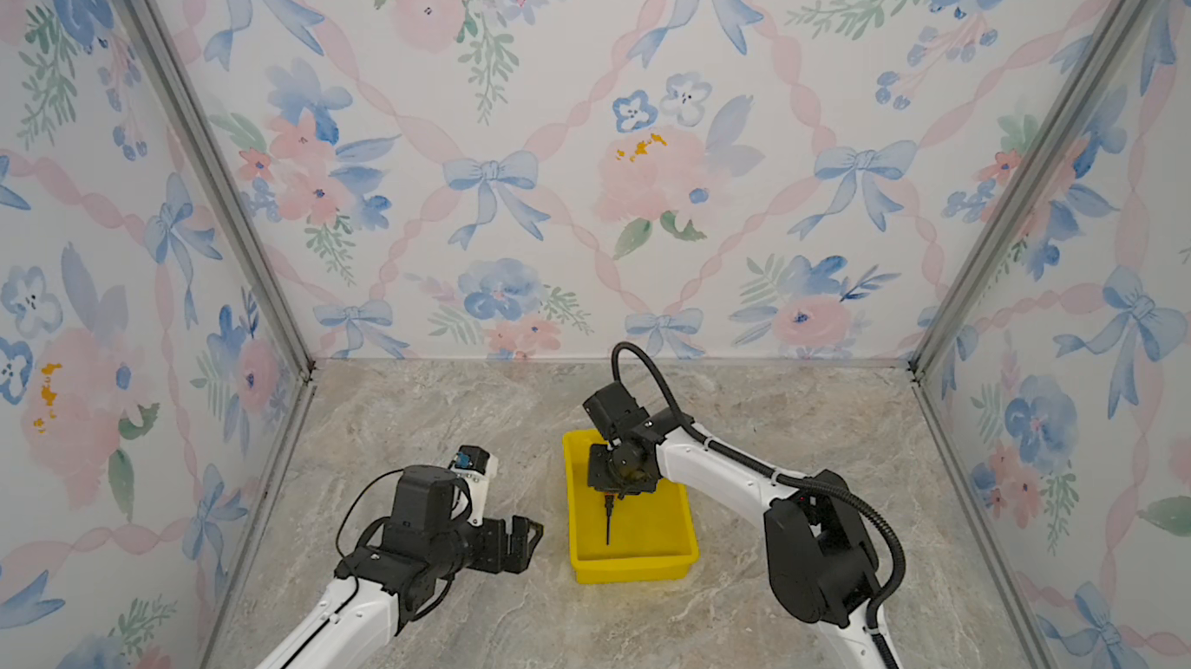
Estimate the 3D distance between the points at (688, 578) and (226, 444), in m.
0.74
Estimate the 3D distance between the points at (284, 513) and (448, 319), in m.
0.43
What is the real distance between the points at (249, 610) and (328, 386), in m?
0.44
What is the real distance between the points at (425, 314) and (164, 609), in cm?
61.4
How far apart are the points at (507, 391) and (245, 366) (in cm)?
43.8
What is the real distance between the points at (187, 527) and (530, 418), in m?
0.55
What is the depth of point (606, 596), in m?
0.94
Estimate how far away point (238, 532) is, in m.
1.06
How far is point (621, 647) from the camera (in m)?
0.89
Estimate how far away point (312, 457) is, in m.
1.09
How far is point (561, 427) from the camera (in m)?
1.14
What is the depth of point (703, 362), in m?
1.25
